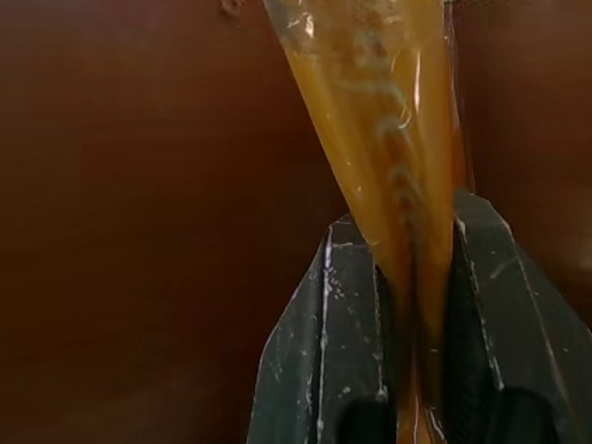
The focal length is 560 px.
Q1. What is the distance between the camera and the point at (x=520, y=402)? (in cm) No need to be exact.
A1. I'd estimate 6 cm.

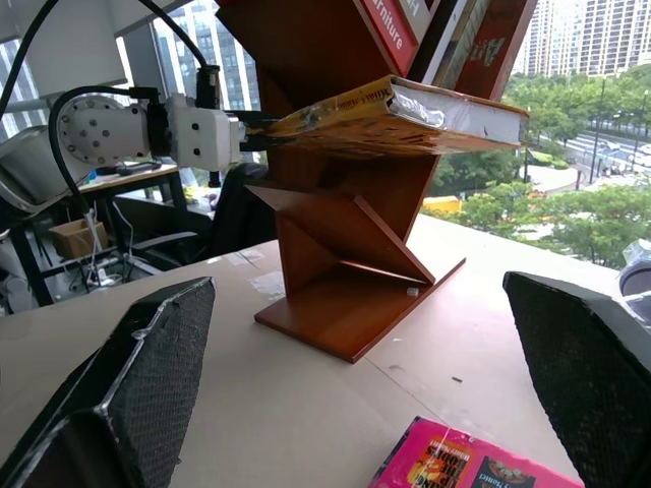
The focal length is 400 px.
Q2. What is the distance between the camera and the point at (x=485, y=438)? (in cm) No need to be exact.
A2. I'd estimate 31 cm.

